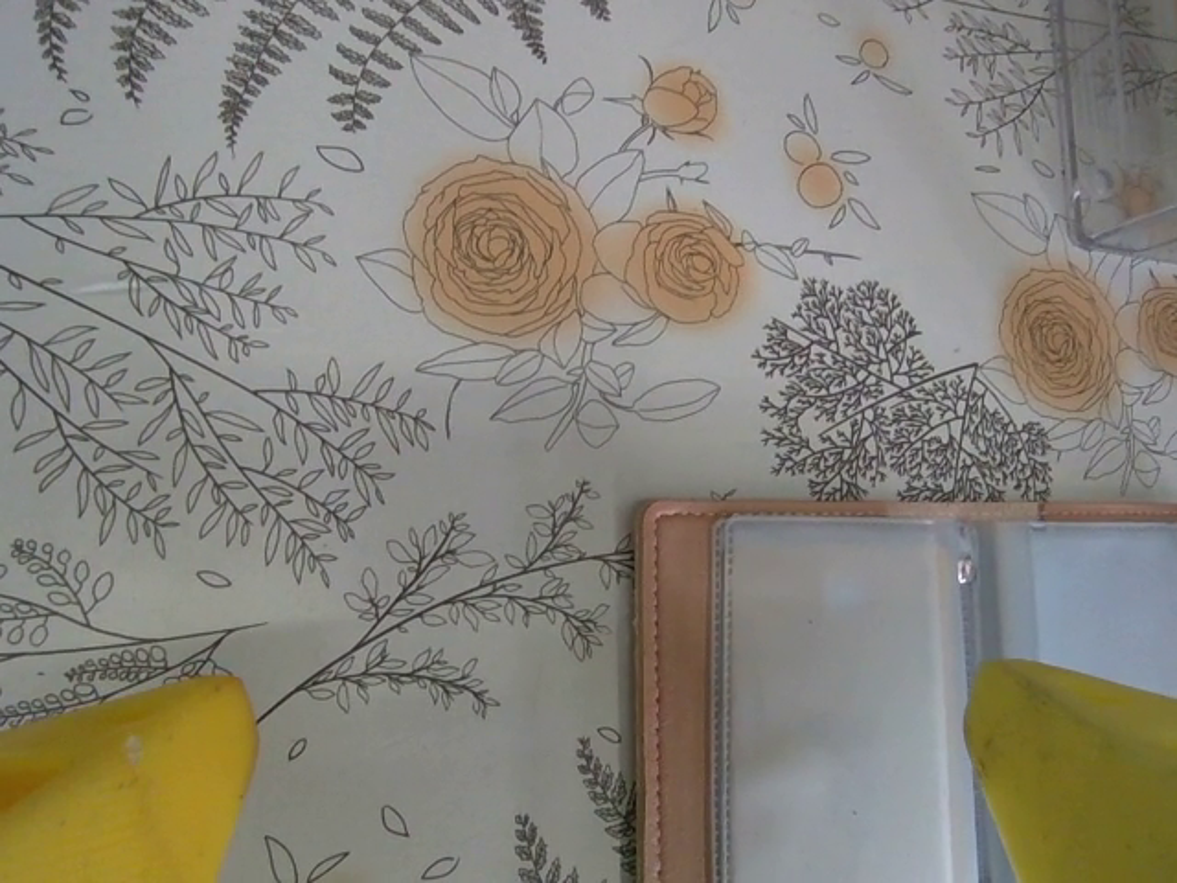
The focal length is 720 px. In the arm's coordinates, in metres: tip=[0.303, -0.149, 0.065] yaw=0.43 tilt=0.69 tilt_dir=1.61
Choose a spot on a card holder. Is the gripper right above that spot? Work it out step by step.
Card holder: at (819, 633)
Going straight down, the gripper lands at: (532, 660)
Error right in the picture ~ 0.064 m
Error up in the picture ~ 0.003 m
Picture right, in the arm's axes = (cos(yaw), sin(yaw)) = (cos(0.43), sin(0.43)) = (0.909, 0.417)
Picture up, in the arm's axes = (-sin(yaw), cos(yaw)) = (-0.417, 0.909)
Move = error right * picture right + error up * picture up = 0.064 * (0.909, 0.417) + 0.003 * (-0.417, 0.909) = (0.057, 0.029) m
New position = tip + move = (0.303, -0.149) + (0.057, 0.029) = (0.360, -0.120) m
Distance to move = sqrt(0.057**2 + 0.029**2) = 0.064 m
Lined up (within 0.02 m)? 0.064 >= 0.02, so no
